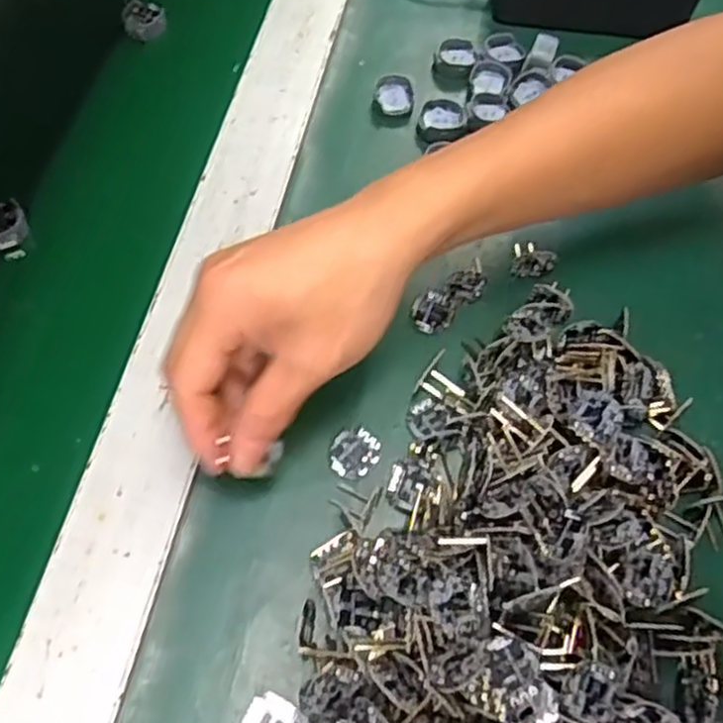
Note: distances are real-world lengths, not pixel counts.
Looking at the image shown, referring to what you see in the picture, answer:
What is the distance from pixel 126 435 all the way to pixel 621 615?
0.233 m

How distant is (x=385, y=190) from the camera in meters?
0.316

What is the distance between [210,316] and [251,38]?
26.7 cm

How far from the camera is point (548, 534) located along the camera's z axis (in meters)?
0.334

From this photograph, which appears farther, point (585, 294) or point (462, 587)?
point (585, 294)

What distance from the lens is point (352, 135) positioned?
446 mm

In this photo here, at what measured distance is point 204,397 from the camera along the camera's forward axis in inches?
12.31

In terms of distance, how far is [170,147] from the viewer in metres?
0.457

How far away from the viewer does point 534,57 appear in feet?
1.496

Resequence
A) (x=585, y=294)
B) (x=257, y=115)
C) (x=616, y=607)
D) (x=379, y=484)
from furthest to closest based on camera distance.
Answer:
(x=257, y=115)
(x=585, y=294)
(x=379, y=484)
(x=616, y=607)

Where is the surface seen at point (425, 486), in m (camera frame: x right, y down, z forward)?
(0.030, 0.058, 0.363)

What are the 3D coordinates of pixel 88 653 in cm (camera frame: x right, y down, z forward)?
(-11.4, 12.0, 33.1)

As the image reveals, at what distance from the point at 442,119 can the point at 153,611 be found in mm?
308

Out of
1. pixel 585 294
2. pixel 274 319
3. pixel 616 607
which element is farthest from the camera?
pixel 585 294

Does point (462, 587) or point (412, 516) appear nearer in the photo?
point (462, 587)

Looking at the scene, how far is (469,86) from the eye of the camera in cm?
47.1

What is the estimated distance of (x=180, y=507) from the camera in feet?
1.171

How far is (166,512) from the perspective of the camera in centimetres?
35.5

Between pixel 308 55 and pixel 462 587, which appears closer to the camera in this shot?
pixel 462 587

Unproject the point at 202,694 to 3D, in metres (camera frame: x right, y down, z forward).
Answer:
(-0.066, 0.137, 0.331)

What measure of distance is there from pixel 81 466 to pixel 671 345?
0.994ft

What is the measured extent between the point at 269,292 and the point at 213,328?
0.027m

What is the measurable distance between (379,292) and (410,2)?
0.971 ft
